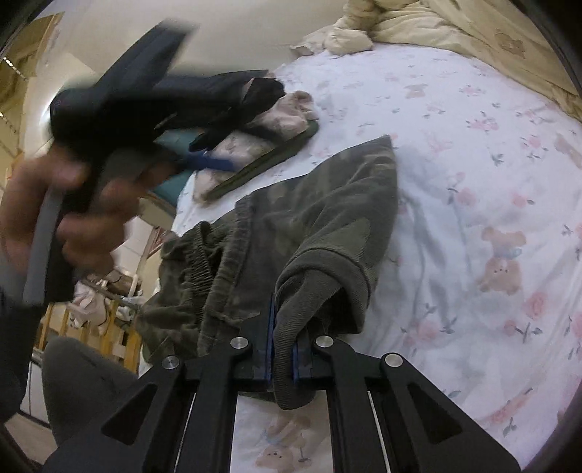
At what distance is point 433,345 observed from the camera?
0.461 ft

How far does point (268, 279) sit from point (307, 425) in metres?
0.16

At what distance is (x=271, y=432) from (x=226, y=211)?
0.42 meters

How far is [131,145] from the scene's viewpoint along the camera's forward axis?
3.80 inches

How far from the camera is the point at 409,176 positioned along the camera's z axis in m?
0.23

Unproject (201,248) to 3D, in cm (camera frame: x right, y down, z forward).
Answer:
(-11.7, 0.8, 30.8)

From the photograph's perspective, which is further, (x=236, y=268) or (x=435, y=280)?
(x=236, y=268)

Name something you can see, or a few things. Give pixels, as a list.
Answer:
- pants (312,226)

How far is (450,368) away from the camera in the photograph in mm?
120

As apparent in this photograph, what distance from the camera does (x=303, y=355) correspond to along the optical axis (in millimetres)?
80

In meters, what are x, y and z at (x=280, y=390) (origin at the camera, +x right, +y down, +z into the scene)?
(-0.001, 0.066, 0.084)

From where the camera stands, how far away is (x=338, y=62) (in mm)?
563

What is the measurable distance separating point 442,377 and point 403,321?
2.58 inches

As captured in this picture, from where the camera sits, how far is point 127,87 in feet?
0.27

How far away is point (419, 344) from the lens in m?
0.15

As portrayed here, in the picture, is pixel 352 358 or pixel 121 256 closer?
pixel 352 358

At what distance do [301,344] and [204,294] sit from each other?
0.712ft

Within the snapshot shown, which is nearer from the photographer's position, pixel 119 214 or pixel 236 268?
pixel 119 214
